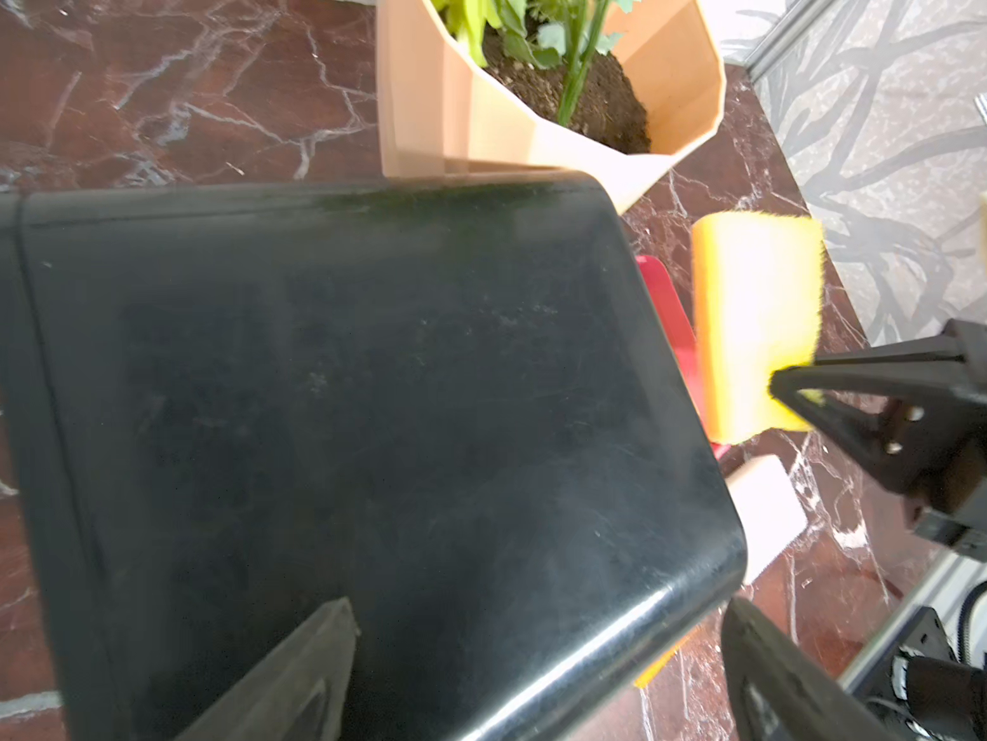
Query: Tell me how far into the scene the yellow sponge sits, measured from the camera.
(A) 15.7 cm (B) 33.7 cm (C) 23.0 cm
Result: C
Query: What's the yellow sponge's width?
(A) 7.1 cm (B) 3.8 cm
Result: A
